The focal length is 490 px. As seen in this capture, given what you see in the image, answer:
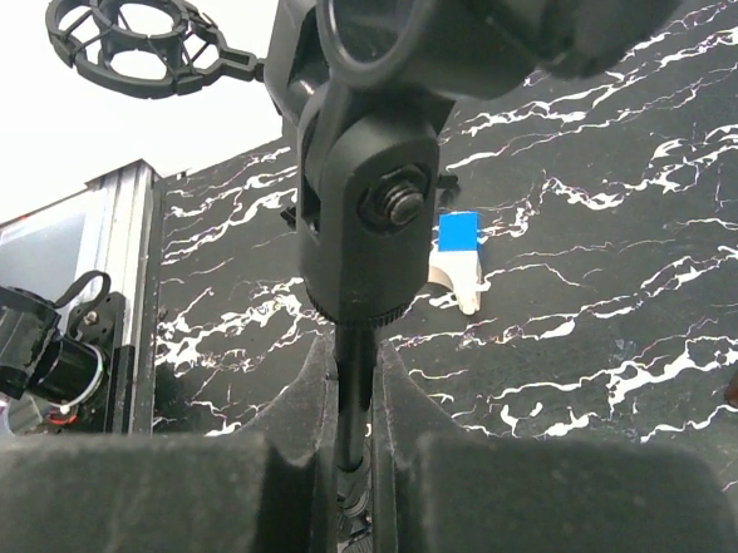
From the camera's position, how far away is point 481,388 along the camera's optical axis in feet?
1.214

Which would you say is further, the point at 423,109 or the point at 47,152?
the point at 47,152

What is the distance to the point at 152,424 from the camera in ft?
1.463

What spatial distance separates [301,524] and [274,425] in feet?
0.122

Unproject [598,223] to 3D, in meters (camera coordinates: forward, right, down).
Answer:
(0.410, 0.190, -0.044)

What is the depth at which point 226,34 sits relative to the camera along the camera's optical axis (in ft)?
1.788

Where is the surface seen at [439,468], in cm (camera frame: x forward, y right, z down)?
(3.2, 0.5, 1.3)

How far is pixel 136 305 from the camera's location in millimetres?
535

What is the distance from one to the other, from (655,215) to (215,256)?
0.422 metres

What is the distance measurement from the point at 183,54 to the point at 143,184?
0.392 metres

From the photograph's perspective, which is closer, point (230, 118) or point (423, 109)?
point (423, 109)

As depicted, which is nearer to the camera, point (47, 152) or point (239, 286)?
point (239, 286)

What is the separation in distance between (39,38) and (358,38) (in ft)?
1.980

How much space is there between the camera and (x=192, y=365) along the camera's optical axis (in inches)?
18.36

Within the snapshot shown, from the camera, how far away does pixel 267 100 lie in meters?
0.600

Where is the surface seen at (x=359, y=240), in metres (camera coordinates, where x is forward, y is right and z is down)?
(0.085, -0.002, -0.006)

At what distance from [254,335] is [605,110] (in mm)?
395

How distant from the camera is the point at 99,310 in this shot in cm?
53.8

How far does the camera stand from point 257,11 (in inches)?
20.91

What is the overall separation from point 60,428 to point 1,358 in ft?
0.393

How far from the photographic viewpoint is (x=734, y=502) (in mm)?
288

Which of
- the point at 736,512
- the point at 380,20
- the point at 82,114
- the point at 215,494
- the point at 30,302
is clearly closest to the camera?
the point at 215,494

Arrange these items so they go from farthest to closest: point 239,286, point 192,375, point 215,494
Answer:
point 239,286 > point 192,375 > point 215,494
